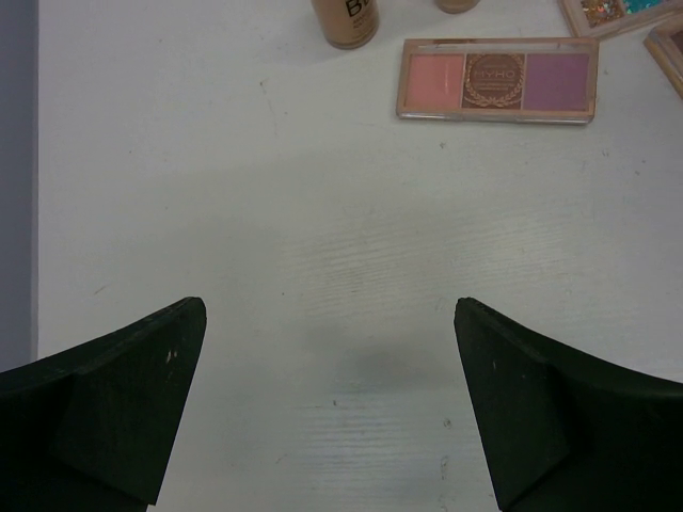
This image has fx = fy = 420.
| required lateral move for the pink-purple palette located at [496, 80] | right |
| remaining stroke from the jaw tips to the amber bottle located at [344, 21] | 17.2 cm |
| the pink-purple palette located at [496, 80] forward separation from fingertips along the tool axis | 14.3 cm |
